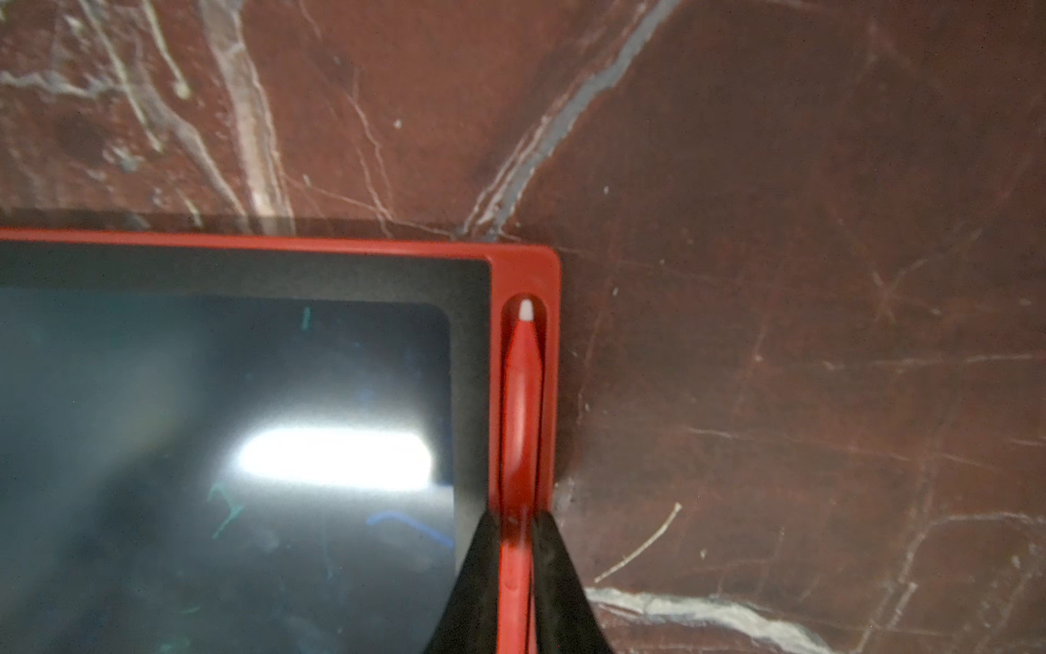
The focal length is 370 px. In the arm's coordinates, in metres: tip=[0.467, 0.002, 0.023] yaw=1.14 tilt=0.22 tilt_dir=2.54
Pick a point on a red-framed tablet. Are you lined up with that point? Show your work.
Red-framed tablet: at (524, 266)
Spot straight below the gripper: (516, 531)
Gap right in the image ≈ 0.002 m
Gap up in the image ≈ 0.063 m
Image right, in the arm's axes = (cos(yaw), sin(yaw)) = (cos(1.14), sin(1.14)) = (0.418, 0.909)
Image up, in the arm's axes = (-sin(yaw), cos(yaw)) = (-0.909, 0.418)
Move = gap right * image right + gap up * image up = 0.002 * (0.418, 0.909) + 0.063 * (-0.909, 0.418) = (-0.056, 0.028) m
Target = tip + move = (0.467, 0.002) + (-0.056, 0.028) = (0.411, 0.030) m
Distance to move = sqrt((-0.056)^2 + 0.028^2) = 0.063 m
Lined up (within 0.02 m)? 0.063 >= 0.02, so no
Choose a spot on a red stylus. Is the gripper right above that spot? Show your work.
Red stylus: at (521, 412)
Spot straight below the gripper: (516, 531)
Gap right in the image ≈ 0.002 m
Gap up in the image ≈ 0.033 m
Image right, in the arm's axes = (cos(yaw), sin(yaw)) = (cos(1.14), sin(1.14)) = (0.418, 0.909)
Image up, in the arm's axes = (-sin(yaw), cos(yaw)) = (-0.909, 0.418)
Move = gap right * image right + gap up * image up = 0.002 * (0.418, 0.909) + 0.033 * (-0.909, 0.418) = (-0.029, 0.016) m
Target = tip + move = (0.467, 0.002) + (-0.029, 0.016) = (0.438, 0.018) m
Distance to move = sqrt((-0.029)^2 + 0.016^2) = 0.033 m
Lined up (within 0.02 m)? 0.033 >= 0.02, so no
